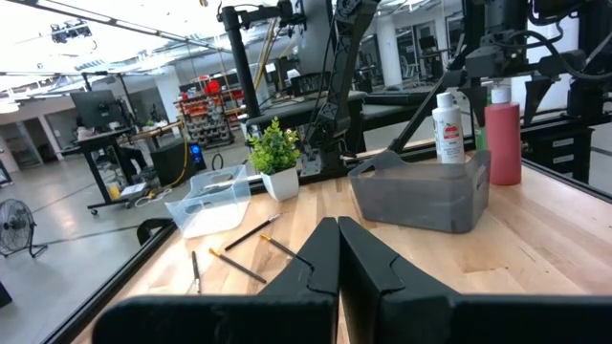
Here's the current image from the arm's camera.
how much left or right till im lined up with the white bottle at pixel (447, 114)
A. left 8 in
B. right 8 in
B

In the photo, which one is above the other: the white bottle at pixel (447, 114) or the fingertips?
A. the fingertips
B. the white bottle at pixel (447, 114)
B

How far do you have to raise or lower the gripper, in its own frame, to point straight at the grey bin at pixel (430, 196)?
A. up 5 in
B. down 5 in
B

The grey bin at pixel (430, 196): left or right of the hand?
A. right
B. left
A

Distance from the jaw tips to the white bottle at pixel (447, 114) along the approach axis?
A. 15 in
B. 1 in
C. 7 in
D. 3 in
A

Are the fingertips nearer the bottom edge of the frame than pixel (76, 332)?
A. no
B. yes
A

